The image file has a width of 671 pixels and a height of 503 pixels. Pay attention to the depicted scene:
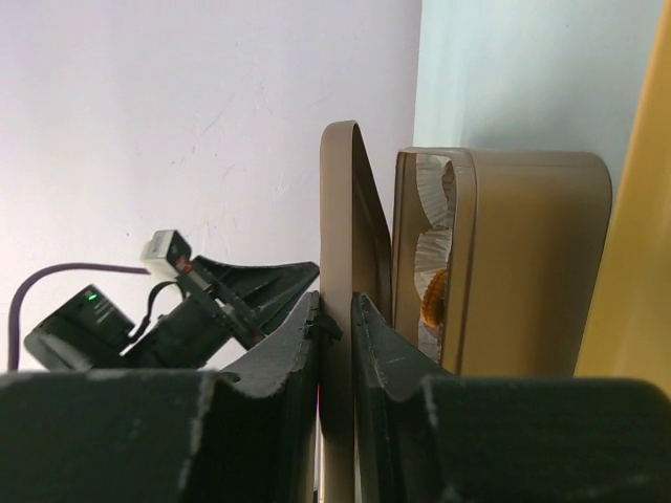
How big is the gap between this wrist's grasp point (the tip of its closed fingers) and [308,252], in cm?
52.5

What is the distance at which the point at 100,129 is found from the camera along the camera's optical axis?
2.032 feet

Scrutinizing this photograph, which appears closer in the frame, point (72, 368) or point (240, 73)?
point (72, 368)

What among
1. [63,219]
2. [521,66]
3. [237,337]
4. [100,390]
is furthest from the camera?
[63,219]

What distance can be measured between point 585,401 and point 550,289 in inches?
5.96

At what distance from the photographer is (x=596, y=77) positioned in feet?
0.524

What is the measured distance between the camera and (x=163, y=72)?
597mm

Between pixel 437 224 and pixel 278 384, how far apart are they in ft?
0.842

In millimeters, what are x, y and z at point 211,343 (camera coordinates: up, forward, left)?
(-80, 367, 116)

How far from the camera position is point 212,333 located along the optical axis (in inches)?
14.41

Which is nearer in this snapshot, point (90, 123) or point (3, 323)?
point (90, 123)

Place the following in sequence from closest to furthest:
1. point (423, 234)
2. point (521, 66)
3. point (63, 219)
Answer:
point (521, 66) → point (423, 234) → point (63, 219)

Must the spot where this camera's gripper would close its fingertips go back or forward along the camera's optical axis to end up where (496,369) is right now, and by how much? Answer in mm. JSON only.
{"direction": "forward", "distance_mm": 31}

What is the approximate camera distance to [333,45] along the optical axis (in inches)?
23.06

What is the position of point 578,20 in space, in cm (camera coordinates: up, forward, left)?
(9.9, 17.1, -10.1)

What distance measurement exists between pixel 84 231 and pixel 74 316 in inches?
16.22

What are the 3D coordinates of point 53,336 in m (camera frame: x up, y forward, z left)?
(-0.065, 0.317, 0.224)

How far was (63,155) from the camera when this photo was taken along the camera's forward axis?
0.630 m

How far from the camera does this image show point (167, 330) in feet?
1.174

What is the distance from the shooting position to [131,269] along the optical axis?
2.225ft

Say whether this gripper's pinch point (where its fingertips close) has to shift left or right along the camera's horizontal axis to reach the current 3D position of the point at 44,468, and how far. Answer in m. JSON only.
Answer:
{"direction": "left", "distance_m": 0.021}

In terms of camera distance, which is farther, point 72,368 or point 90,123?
point 90,123

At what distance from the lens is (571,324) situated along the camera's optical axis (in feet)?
0.563

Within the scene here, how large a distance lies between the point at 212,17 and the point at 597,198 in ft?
1.961

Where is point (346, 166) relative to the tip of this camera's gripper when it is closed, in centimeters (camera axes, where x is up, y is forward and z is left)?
(4.8, -0.7, -0.3)

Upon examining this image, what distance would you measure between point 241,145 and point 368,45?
0.236 m

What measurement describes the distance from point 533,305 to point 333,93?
51.1 cm
